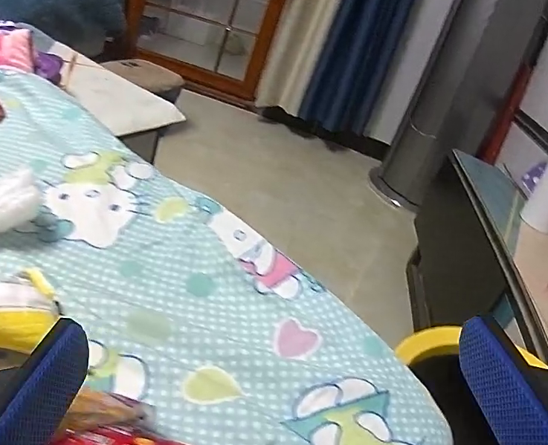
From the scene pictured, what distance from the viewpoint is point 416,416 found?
254 mm

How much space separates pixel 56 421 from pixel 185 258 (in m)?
0.23

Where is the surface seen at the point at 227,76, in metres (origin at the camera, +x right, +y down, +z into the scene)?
(-0.250, -0.783, 2.357)

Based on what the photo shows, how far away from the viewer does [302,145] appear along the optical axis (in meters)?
2.11

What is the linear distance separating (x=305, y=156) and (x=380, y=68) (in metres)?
0.53

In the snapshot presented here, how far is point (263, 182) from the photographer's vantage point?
5.569 feet

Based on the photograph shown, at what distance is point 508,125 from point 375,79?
639mm

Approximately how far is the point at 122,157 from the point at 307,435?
0.920 feet

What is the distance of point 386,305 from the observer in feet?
4.31

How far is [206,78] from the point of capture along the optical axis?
2.30m

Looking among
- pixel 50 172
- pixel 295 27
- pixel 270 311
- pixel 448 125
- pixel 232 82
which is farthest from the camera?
pixel 232 82

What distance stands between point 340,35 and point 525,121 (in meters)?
0.88

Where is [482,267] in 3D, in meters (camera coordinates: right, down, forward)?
(0.445, 0.100, 0.907)

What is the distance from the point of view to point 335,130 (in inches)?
81.06

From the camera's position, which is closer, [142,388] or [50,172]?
[142,388]

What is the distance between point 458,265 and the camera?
1.04m

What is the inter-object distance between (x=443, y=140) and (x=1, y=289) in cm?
181.7

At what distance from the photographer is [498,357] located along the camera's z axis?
91mm

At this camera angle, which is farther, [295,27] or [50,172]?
[295,27]

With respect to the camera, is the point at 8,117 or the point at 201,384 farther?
the point at 8,117

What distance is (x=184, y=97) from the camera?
216.9 centimetres

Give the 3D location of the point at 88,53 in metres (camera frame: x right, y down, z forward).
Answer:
(-0.884, -0.799, 1.943)

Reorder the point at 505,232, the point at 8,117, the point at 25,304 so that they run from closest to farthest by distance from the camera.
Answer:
the point at 25,304, the point at 8,117, the point at 505,232
